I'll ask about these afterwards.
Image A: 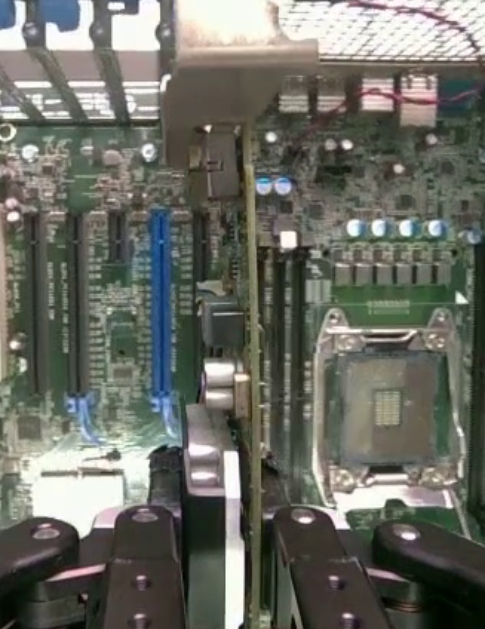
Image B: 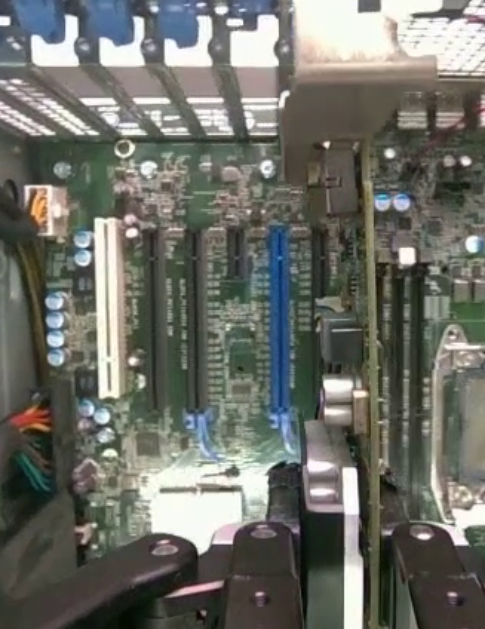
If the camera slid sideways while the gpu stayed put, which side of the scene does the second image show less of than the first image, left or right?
right
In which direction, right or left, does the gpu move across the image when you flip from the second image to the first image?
left
